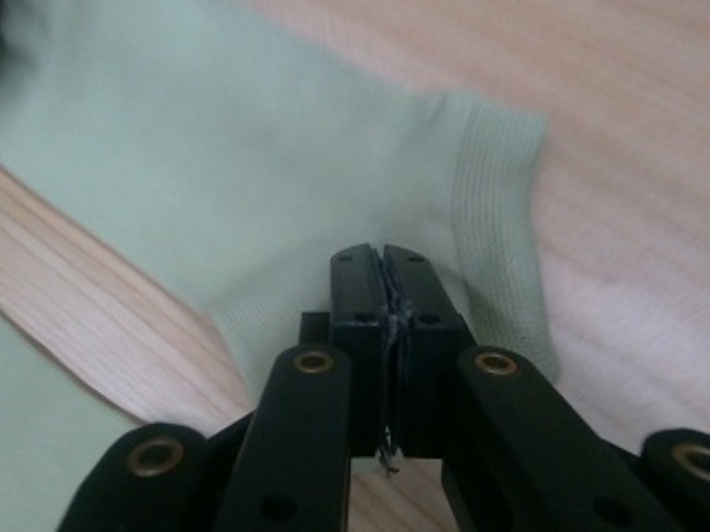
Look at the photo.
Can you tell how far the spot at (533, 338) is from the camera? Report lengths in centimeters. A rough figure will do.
11 centimeters
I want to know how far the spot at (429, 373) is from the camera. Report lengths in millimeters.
78 millimeters
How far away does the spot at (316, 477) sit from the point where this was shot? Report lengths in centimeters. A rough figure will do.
5 centimeters
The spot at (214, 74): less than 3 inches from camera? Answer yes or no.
No
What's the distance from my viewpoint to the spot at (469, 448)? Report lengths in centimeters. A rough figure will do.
7 centimeters
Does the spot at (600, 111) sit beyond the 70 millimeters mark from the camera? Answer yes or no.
Yes
